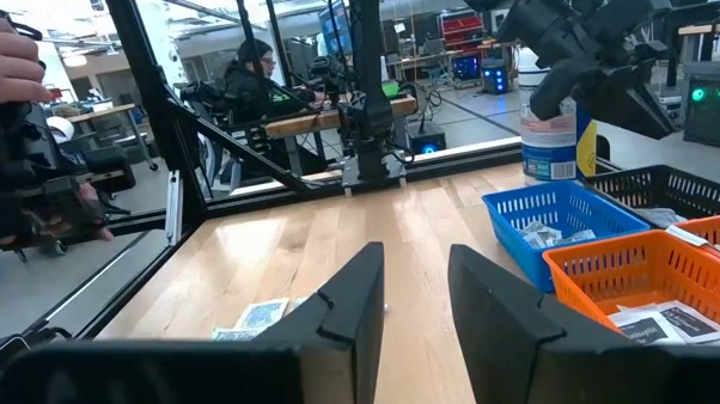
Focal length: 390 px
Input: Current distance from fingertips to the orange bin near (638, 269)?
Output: 34.6 cm
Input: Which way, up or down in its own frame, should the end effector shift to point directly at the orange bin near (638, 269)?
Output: down
